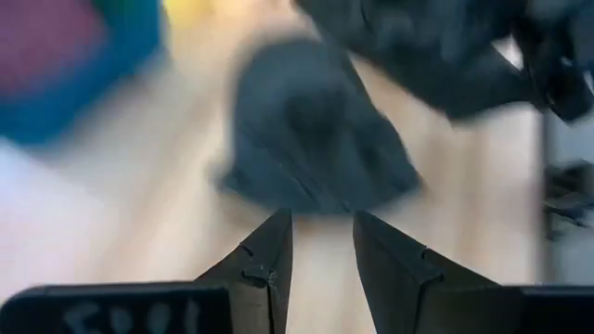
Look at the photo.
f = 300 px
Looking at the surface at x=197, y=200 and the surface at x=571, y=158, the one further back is the surface at x=571, y=158.
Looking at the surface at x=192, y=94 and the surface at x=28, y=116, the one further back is the surface at x=192, y=94.
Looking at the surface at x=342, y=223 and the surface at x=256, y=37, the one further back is the surface at x=256, y=37.
